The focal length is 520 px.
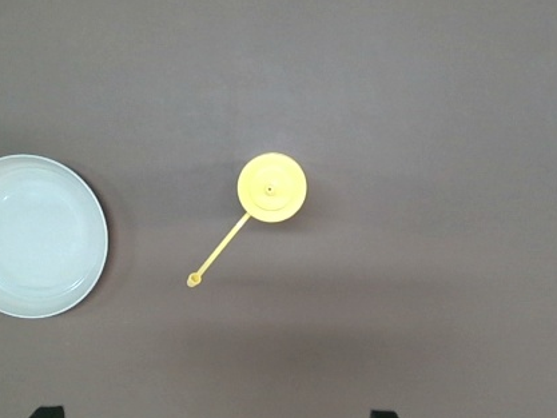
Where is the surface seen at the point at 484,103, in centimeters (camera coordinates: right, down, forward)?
(23.9, -12.3, 61.9)

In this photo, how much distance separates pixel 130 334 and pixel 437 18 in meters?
0.529

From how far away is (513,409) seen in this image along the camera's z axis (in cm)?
64.2

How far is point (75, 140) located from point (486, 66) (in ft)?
1.623

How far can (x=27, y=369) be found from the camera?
63.9cm

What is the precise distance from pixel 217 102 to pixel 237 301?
0.794ft

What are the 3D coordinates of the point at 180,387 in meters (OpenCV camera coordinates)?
(-0.124, 0.227, 0.641)

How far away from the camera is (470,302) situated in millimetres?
634

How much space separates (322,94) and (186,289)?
0.941 ft

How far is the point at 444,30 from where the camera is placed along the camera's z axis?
24.15 inches

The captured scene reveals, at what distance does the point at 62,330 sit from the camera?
0.636m

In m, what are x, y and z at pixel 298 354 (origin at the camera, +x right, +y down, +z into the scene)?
(0.024, 0.182, 0.638)

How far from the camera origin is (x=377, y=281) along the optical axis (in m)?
0.632

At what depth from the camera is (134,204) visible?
625 millimetres

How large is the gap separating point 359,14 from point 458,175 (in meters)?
0.221

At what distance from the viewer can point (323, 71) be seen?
61.6 cm

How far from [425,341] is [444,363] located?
0.123 ft

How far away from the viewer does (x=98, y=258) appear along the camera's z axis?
0.614m
